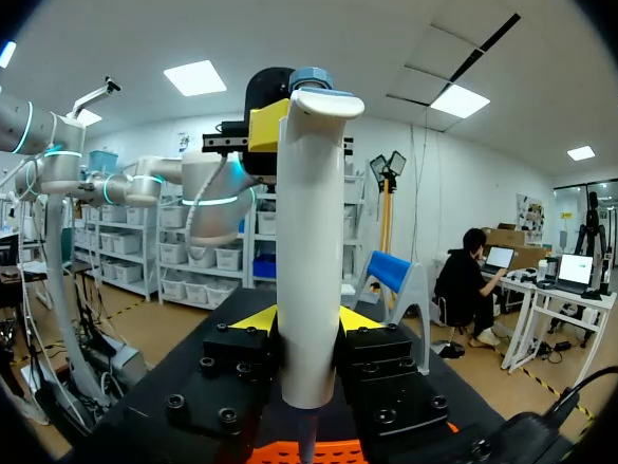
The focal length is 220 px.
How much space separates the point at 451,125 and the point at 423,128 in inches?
18.12

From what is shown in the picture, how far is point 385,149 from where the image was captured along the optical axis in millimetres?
2736

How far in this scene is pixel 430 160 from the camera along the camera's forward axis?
9.048 feet

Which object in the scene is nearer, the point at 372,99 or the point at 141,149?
the point at 372,99

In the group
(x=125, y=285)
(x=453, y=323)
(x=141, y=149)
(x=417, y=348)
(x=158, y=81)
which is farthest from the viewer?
(x=141, y=149)

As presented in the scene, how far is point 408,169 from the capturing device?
2.737 meters

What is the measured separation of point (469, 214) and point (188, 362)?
144.55 inches

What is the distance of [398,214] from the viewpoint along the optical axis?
8.980ft

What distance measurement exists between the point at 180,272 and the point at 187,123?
7.122 feet

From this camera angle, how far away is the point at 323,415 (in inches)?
11.60

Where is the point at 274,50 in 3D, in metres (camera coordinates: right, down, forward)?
(-0.318, -1.646, 1.512)

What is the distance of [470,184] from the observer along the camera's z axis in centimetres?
276.5

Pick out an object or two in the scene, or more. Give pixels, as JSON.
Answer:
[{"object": "white pipette", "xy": [310, 245]}]

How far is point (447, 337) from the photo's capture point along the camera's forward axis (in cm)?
183.4

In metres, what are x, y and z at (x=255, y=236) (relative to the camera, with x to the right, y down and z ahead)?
(-0.547, 0.043, 2.225)

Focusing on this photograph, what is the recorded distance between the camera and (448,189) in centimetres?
276.5

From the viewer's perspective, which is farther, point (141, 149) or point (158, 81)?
point (141, 149)

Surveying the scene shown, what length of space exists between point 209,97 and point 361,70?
1899mm
